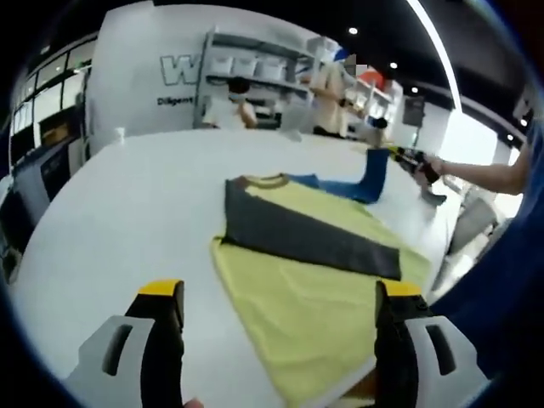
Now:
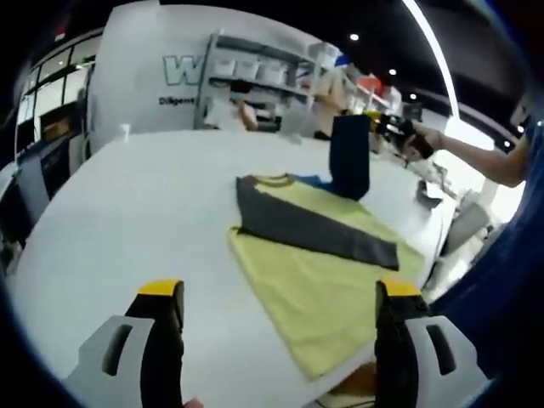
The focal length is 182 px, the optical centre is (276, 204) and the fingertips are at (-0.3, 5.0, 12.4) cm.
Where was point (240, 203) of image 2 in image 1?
[227, 209]
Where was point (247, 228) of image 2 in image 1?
[232, 237]
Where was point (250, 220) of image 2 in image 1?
[236, 228]
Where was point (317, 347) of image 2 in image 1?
[301, 372]
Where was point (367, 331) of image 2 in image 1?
[359, 353]
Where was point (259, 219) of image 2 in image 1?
[247, 227]
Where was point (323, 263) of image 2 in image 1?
[314, 276]
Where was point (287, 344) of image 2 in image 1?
[266, 369]
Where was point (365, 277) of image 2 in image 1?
[361, 291]
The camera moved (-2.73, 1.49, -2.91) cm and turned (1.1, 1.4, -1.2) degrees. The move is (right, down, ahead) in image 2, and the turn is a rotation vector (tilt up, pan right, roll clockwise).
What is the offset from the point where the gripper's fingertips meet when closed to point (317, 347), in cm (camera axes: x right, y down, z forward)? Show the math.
In image 1: (301, 372)
Lens distortion: too large to triangulate
Estimated depth: about 14.9 cm
Right of the camera: about 4.6 cm
Down from the camera: about 15.6 cm
From the fingertips = (right, down, depth) - fingertips = (4.6, 15.6, 14.9) - (-0.3, 5.0, 12.4) = (4.9, 10.6, 2.5) cm
Between the fingers? no
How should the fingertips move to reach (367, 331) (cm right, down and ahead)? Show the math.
In image 1: (359, 353)
Lens distortion: too large to triangulate
Estimated depth: about 16.6 cm
Right of the camera: about 11.6 cm
Down from the camera: about 16.1 cm
From the fingertips = (right, down, depth) - fingertips = (11.6, 16.1, 16.6) - (-0.3, 5.0, 12.4) = (11.9, 11.1, 4.2) cm
Between the fingers? no
